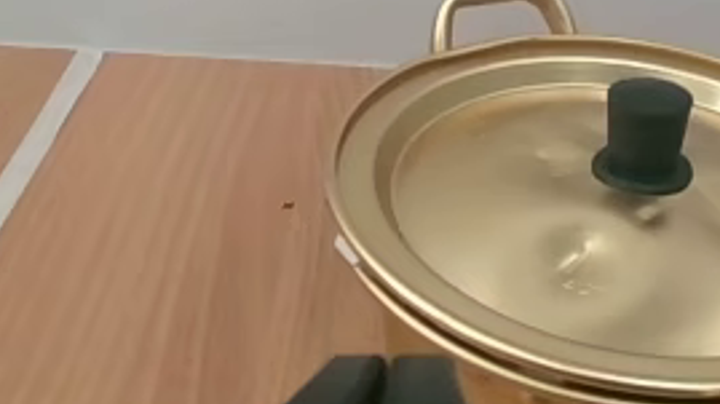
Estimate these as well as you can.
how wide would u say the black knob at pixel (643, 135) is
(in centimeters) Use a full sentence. For the black knob at pixel (643, 135), the width is 2.1 centimeters.
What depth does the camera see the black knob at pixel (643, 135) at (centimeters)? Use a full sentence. Measured from the camera, the black knob at pixel (643, 135) is 27.6 centimeters away.
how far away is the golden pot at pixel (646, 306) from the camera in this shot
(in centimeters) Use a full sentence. Seen from the camera, the golden pot at pixel (646, 306) lies at a depth of 24.7 centimeters.
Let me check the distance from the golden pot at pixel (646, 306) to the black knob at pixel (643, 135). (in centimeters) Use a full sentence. A straight line from the golden pot at pixel (646, 306) to the black knob at pixel (643, 135) would be 5.0 centimeters long.
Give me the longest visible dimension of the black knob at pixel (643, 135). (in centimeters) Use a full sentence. Judging from the image, the black knob at pixel (643, 135) is about 3.3 centimeters long.
